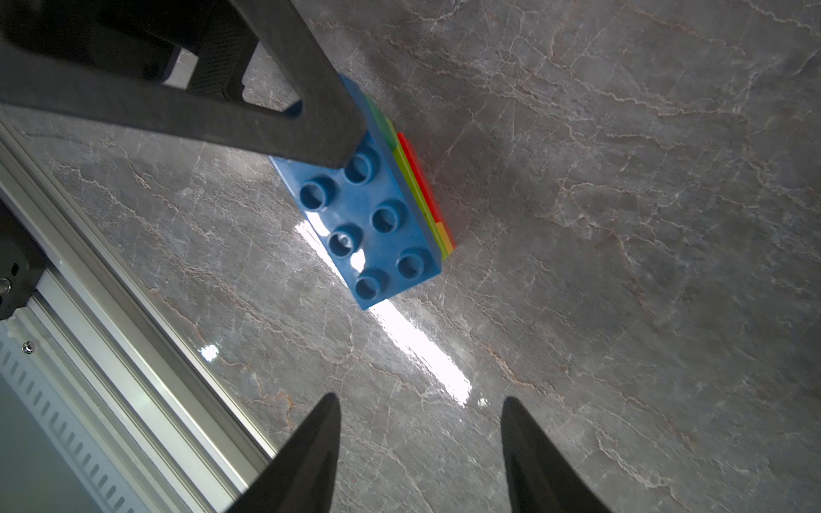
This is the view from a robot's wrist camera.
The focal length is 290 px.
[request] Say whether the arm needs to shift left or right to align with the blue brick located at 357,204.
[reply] Left, I think.
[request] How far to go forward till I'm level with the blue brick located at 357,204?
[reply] 24 mm or so.
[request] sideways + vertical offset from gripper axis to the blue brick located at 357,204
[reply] It's 19 mm to the left and 59 mm up in the gripper's frame.
